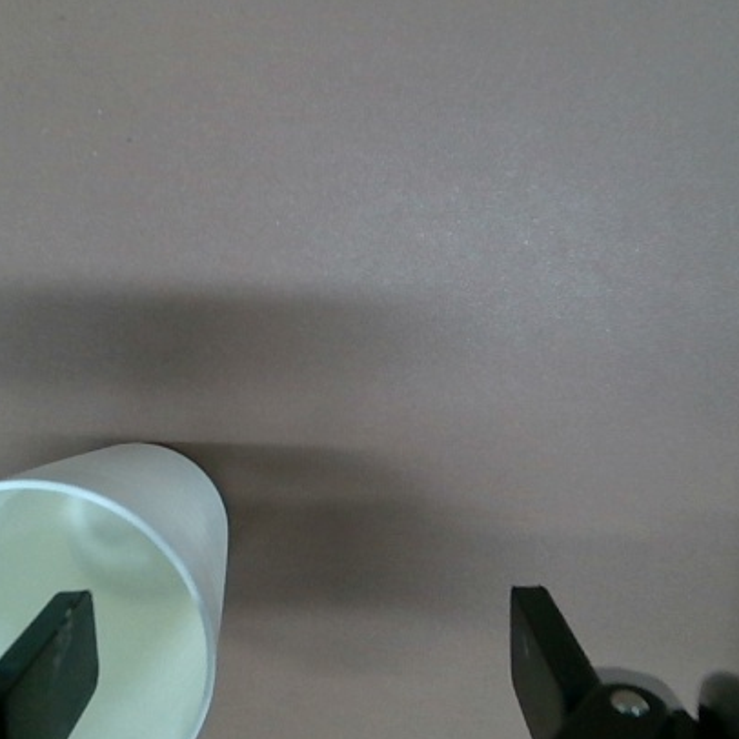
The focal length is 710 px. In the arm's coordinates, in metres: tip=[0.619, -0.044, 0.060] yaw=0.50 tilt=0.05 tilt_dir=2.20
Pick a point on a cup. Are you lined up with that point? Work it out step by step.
Cup: pixel (17, 577)
Going straight down, the gripper lands at: (314, 514)
Offset right in the picture ≈ -0.080 m
Offset up in the picture ≈ -0.006 m
Picture right, in the arm's axes = (cos(yaw), sin(yaw)) = (cos(0.50), sin(0.50)) = (0.878, 0.479)
Picture up, in the arm's axes = (-sin(yaw), cos(yaw)) = (-0.479, 0.878)
Move = offset right × picture right + offset up × picture up = -0.080 × (0.878, 0.479) + (-0.006) × (-0.479, 0.878) = (-0.067, -0.044) m
Goal = tip + move = (0.619, -0.044) + (-0.067, -0.044) = (0.552, -0.088) m
Length of the move = √((-0.067)² + (-0.044)²) = 0.080 m
Lined up (within 0.02 m)? 0.080 ≥ 0.02, so no
